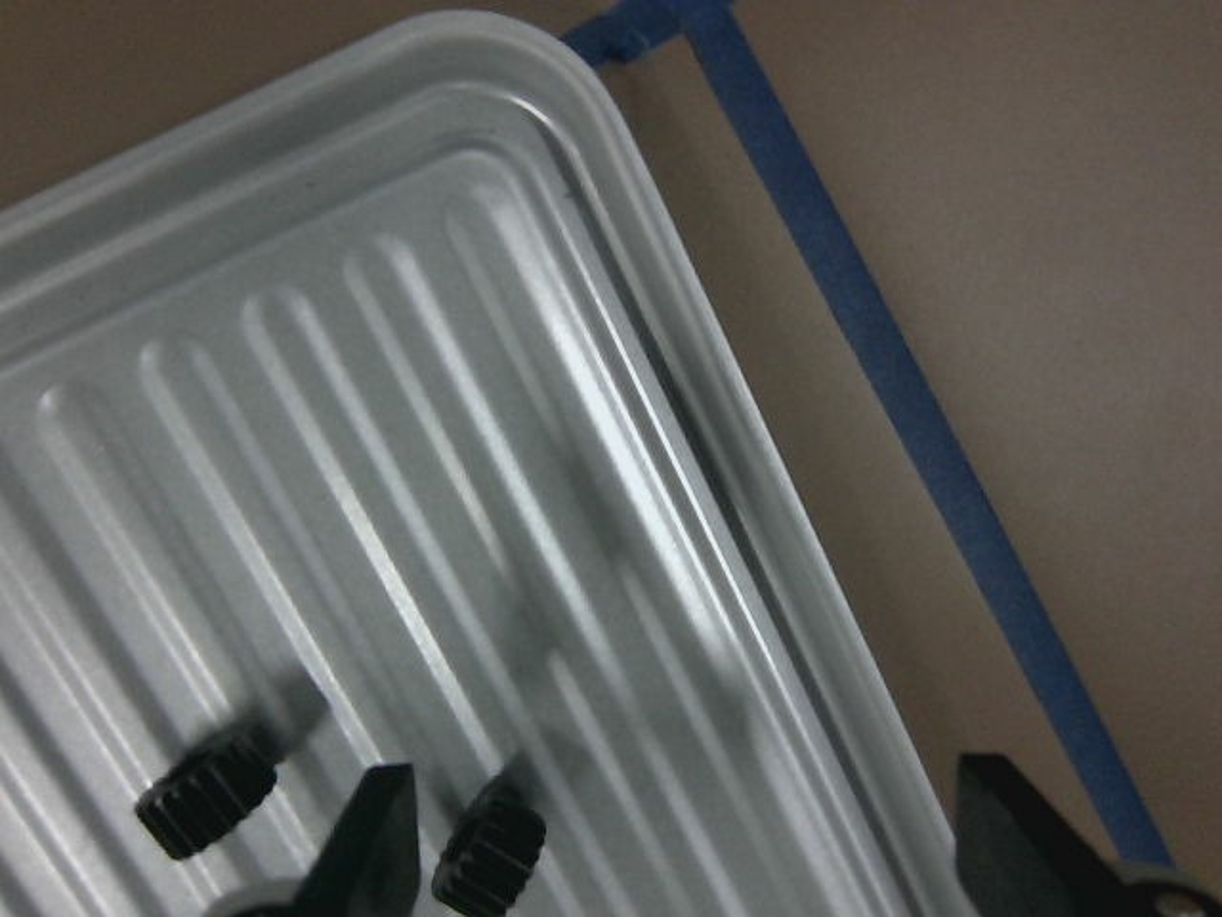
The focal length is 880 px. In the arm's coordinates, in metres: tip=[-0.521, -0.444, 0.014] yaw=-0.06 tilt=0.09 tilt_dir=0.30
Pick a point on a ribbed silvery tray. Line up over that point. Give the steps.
Ribbed silvery tray: at (631, 174)
Going straight down, the gripper lands at: (669, 750)
Error right in the image ≈ -0.008 m
Error up in the image ≈ 0.109 m
Image right, in the arm's axes = (cos(yaw), sin(yaw)) = (cos(-0.06), sin(-0.06)) = (0.998, -0.060)
Image up, in the arm's axes = (-sin(yaw), cos(yaw)) = (0.060, 0.998)
Move = error right · image right + error up · image up = -0.008 · (0.998, -0.060) + 0.109 · (0.060, 0.998) = (-0.001, 0.109) m
Goal = tip + move = (-0.521, -0.444) + (-0.001, 0.109) = (-0.522, -0.335) m
Distance to move = √((-0.001)² + 0.109²) = 0.109 m
Lined up to begin with (within 0.02 m)? 0.109 ≥ 0.02, so no
